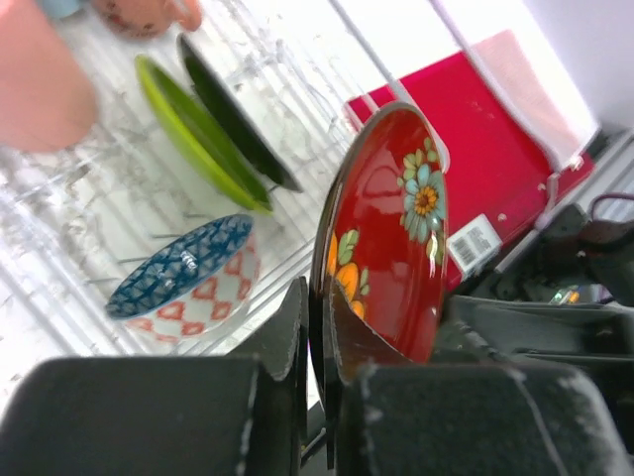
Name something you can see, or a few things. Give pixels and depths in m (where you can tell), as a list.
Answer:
- dark plate [239,113]
- red flowered plate [396,228]: 0.212 m
- lime-green plate [199,134]

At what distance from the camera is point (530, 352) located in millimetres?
173

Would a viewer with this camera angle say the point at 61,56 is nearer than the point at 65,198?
Yes

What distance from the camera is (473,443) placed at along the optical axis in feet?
0.098

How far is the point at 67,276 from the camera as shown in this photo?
318mm

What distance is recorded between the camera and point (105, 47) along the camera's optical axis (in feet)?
1.165

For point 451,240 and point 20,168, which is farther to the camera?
point 451,240

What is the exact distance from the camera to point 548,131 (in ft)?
1.740

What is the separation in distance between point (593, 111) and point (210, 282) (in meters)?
0.698

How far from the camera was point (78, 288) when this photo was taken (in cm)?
32.0

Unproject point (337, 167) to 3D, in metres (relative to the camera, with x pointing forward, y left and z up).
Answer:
(0.422, -0.016, 0.079)

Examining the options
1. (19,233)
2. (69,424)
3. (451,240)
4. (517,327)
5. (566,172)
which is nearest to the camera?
(69,424)

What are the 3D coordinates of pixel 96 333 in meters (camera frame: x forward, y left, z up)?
(0.320, 0.188, -0.078)

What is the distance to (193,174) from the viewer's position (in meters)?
0.367

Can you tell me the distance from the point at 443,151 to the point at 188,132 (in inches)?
12.97

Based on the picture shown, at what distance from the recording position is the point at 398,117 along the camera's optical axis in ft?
0.585

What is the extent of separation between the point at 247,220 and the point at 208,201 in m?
0.082

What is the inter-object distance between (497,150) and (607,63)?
10.87 inches
